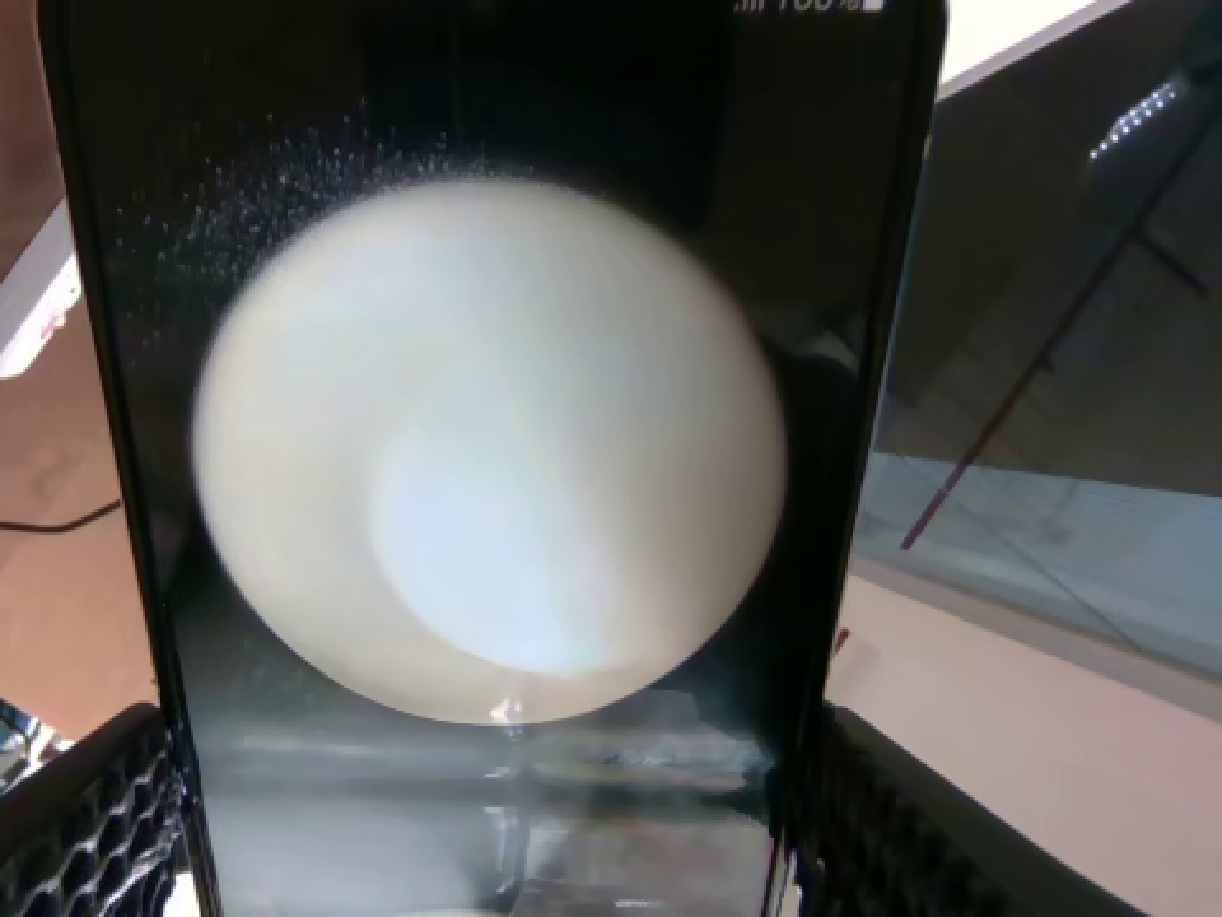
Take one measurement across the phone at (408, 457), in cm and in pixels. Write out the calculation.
Real span ≈ 7.1 cm
Edges: (118, 457), (861, 457)
Apparent span = 861 − 118 = 743 px
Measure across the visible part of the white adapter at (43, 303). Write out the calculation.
Real span ≈ 4.5 cm
Edges: (5, 275), (65, 319)
Apparent span = √((65 − 5)² + (319 − 275)²) = 74 px
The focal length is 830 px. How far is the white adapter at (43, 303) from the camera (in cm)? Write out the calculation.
Depth = focal length × real span / apparent span = 830 × 4.5 / 74 = 50.5 cm
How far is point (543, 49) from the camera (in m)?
0.07
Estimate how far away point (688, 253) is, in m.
0.07
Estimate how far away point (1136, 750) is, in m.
2.20
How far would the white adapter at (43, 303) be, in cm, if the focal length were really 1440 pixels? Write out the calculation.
Depth = focal length × real span / apparent span = 1440 × 4.5 / 74 = 87.6 cm
